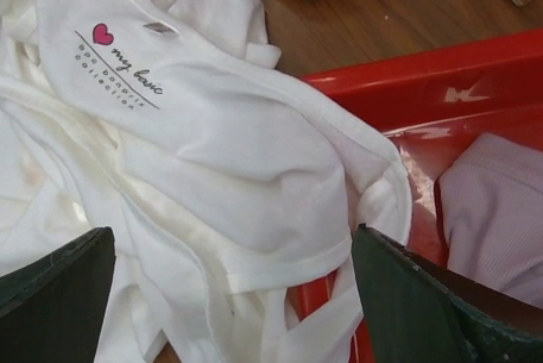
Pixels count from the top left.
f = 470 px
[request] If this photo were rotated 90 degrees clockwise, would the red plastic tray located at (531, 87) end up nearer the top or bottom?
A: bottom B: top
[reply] A
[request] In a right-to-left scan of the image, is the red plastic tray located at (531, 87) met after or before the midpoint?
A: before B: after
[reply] A
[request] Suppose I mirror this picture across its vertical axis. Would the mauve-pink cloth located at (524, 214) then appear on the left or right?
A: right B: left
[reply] B
